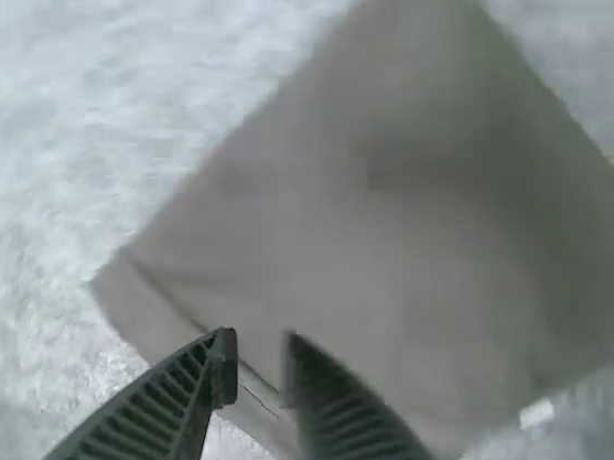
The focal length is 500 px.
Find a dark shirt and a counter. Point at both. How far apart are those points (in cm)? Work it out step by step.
Dark shirt: pixel (405, 220), depth ≈ 20.3 cm
Counter: pixel (20, 164), depth ≈ 21.3 cm
Gap across the image ≈ 16.4 cm
Depth gap = 21.3 - 20.3 = 1.0 cm
Total distance = sqrt(gap across the image^2 + depth gap^2) = sqrt(16.4^2 + 1.0^2) = 16.4 cm
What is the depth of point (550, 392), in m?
0.21
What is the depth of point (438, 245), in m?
0.20
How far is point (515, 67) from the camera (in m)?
0.19
